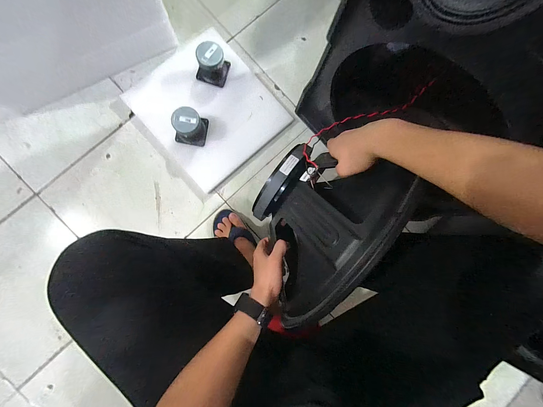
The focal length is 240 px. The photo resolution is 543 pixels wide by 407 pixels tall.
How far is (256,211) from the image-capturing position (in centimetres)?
46.5

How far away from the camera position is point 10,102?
29.57 inches

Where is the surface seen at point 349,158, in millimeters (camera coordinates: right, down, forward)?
(119, -69, 363)

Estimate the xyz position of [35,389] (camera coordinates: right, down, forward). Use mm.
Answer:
(-693, 547, 703)

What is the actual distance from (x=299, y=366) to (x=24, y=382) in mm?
853

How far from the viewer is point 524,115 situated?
12.83 inches

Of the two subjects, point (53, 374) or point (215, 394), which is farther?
point (53, 374)

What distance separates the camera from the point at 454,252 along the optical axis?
40.9 centimetres

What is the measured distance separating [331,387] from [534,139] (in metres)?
0.490

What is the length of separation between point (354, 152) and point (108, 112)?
2.617ft

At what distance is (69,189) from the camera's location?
0.753m

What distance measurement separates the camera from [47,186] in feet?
2.446

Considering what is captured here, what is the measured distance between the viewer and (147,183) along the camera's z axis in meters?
0.777

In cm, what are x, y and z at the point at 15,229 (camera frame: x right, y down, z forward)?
(-79.7, 8.1, 74.8)

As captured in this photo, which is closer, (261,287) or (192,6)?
(261,287)

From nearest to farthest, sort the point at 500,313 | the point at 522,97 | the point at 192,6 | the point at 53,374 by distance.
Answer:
the point at 522,97 < the point at 500,313 < the point at 53,374 < the point at 192,6

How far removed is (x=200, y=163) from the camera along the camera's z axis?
0.775 meters

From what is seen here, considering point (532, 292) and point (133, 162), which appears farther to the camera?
point (133, 162)

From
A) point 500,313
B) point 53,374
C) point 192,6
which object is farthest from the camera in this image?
point 192,6

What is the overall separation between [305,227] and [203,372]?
252 millimetres

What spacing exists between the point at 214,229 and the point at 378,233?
22.67 inches

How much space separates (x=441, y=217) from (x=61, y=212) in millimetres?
1015

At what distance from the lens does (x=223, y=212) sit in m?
0.777
